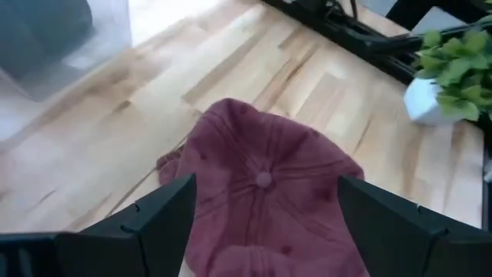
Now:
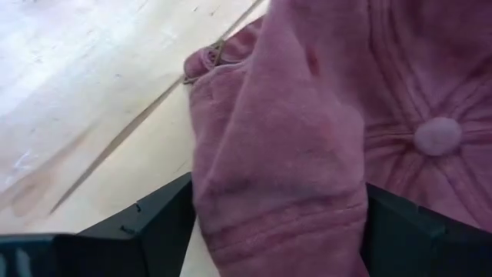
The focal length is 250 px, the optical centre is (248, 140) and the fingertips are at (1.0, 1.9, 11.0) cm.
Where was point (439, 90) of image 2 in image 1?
[260, 161]
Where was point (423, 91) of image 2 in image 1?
[255, 162]
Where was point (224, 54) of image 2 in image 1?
[173, 156]
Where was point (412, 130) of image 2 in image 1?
[255, 179]
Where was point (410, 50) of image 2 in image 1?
[244, 146]
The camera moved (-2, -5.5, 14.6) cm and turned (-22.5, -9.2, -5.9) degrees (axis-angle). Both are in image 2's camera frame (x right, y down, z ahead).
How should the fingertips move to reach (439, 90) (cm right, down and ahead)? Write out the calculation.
Match in image 1: (260, 161)
Lens distortion: small
With the camera's turn undone = (260, 161) rotated by (22.5, 9.2, 5.9) degrees = (306, 63)
Shift in x = 306 − 439 = -133 px
Pixels from centre = 306 − 248 = 58 px
Depth = (focal length × move right − pixels from centre × move ahead) ÷ shift = (250 × (-2) − 58 × 14.6) ÷ (-133) = (-500 − 846.8) ÷ (-133) = -1346.8 ÷ (-133) = 10.1 cm
Right of the camera = (x − centre x) × depth ÷ focal length = (439 − 248) × 10.1 ÷ 250 = 7.7 cm
Down from the camera = (y − centre y) × depth ÷ focal length = (90 − 140) × 10.1 ÷ 250 = -2.0 cm
Offset = (right, down, depth) − fingertips = (7.7, -2.0, 10.1) − (1.0, 1.9, 11.0) = (6.7, -3.9, -0.9) cm
Would closing now pinch that exact spot? no
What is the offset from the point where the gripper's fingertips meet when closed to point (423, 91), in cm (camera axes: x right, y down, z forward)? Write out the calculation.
Match in image 1: (255, 162)
Lens distortion: small
With the camera's turn undone = (255, 162) rotated by (22.5, 9.2, 5.9) degrees = (300, 64)
Shift in x = 300 − 423 = -123 px
Pixels from centre = 300 − 248 = 52 px
Depth = (focal length × move right − pixels from centre × move ahead) ÷ shift = (250 × (-2) − 52 × 14.6) ÷ (-123) = (-500 − 759.2) ÷ (-123) = -1259.2 ÷ (-123) = 10.2 cm
Right of the camera ≈ 7.3 cm
Down from the camera ≈ -2.0 cm
Offset = (right, down, depth) − fingertips = (7.3, -2.0, 10.2) − (1.0, 1.9, 11.0) = (6.3, -3.9, -0.8) cm
Would closing now pinch that exact spot? no
